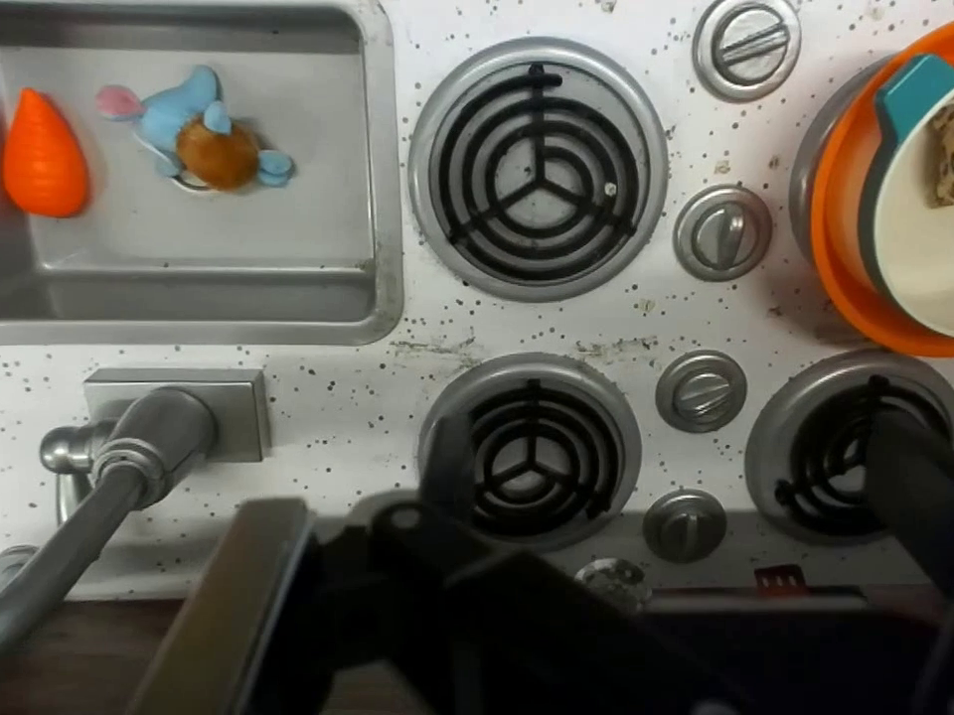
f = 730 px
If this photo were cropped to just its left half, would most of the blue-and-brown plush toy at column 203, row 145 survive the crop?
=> Yes.
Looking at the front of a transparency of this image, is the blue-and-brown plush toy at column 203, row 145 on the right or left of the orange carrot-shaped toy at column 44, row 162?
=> Right.
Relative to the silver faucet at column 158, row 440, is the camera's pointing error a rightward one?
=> Yes.
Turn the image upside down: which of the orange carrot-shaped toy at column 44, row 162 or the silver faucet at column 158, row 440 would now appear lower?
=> The orange carrot-shaped toy.
